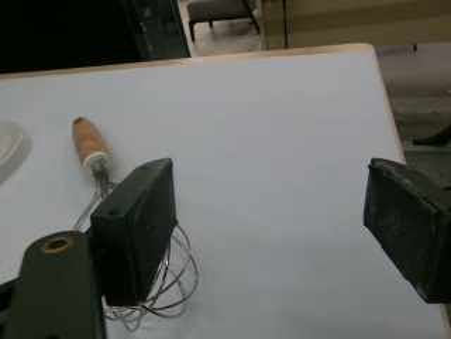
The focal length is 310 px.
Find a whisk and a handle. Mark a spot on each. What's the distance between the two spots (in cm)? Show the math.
Whisk: pixel (162, 305), depth ~ 14.5 cm
Handle: pixel (90, 149), depth ~ 23.5 cm
Difference in the image plane ~ 11.5 cm
Depth difference = 23.5 - 14.5 = 9.0 cm
Straight-line distance = sqrt(difference in the image plane**2 + depth difference**2) = sqrt(11.5**2 + 9.0**2) = 14.6 cm
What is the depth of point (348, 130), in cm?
23.8
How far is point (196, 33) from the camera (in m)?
3.865
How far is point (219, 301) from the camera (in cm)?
14.2
